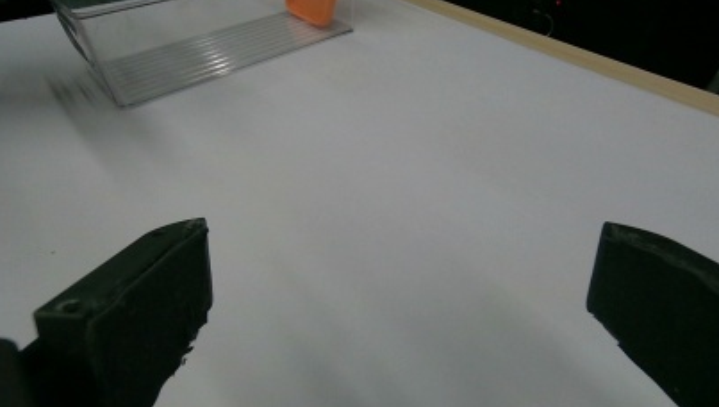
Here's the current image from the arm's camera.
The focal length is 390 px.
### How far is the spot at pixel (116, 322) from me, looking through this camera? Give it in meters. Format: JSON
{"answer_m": 0.059}

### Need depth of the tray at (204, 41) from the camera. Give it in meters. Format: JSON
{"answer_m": 0.402}

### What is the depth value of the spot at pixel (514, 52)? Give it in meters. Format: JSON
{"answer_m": 0.397}

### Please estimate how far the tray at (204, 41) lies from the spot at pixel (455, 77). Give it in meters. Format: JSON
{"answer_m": 0.260}

